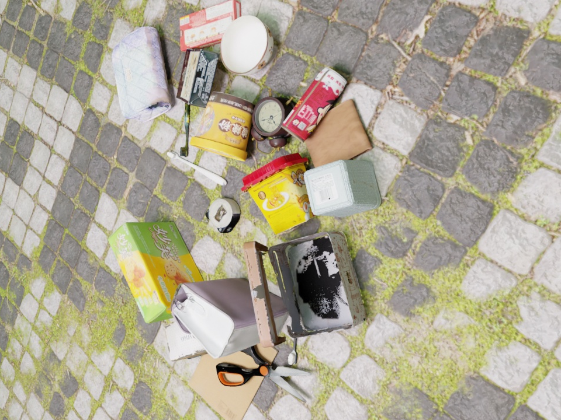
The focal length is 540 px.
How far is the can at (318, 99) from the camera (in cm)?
97.4
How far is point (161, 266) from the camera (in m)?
1.122
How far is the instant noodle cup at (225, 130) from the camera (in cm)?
107.9
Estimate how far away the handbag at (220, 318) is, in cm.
102.1
